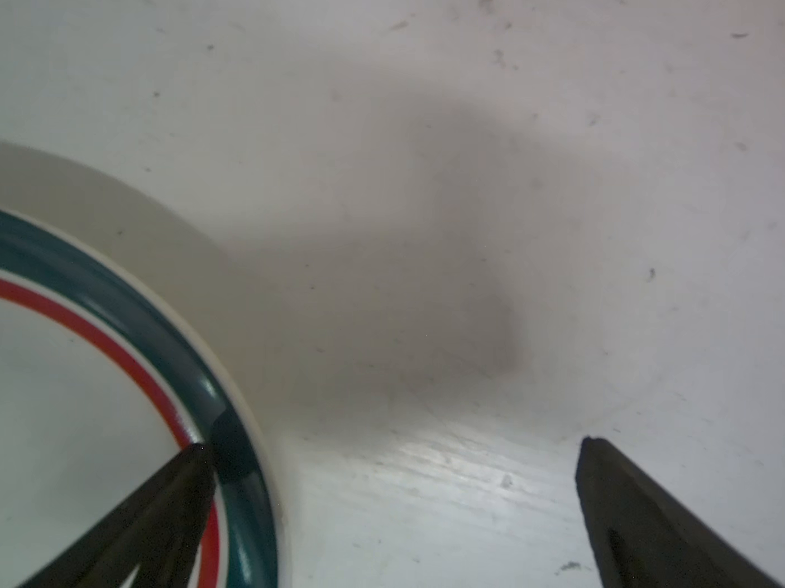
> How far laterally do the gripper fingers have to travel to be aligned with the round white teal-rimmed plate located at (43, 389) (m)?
0.092 m left, roughly.
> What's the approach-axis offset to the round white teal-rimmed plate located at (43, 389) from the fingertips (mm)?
Close to 12 mm.
